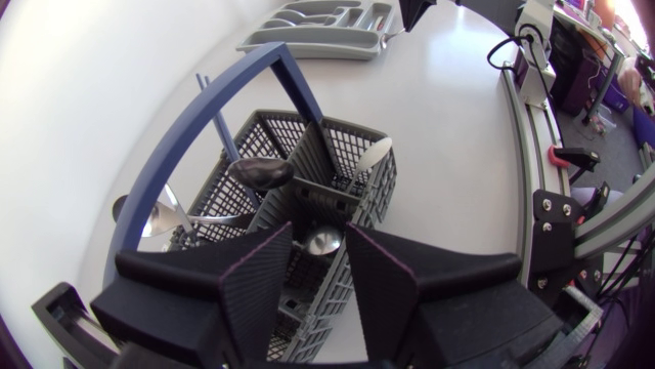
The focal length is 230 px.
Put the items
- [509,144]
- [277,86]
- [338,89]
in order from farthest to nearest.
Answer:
[277,86]
[338,89]
[509,144]

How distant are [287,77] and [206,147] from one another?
13.00 inches

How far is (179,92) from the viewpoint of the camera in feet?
1.983

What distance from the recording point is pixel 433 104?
1.100ft

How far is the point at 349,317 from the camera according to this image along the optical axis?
218mm

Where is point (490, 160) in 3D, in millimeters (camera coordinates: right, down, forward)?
(244, -10, 262)

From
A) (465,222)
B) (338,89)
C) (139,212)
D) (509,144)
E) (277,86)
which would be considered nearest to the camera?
(139,212)

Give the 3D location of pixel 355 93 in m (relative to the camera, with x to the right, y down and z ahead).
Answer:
(0.066, -0.128, 0.389)

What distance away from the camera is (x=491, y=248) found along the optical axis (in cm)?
20.8

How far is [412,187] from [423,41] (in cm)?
36.5

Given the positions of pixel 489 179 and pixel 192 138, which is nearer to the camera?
pixel 192 138

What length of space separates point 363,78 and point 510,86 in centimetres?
28.2

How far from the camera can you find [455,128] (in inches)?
11.92

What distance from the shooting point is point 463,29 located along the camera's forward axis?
0.434m

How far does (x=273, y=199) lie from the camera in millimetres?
202

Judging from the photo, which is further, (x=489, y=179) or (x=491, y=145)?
(x=491, y=145)

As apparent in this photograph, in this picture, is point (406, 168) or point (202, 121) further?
point (406, 168)

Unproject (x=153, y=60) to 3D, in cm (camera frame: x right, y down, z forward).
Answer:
(-51.4, -33.0, 53.3)

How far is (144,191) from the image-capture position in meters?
0.088

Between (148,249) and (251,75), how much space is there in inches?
16.10

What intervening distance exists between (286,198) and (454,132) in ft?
0.858

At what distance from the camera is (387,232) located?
0.258 metres

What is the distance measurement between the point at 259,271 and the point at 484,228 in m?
0.275
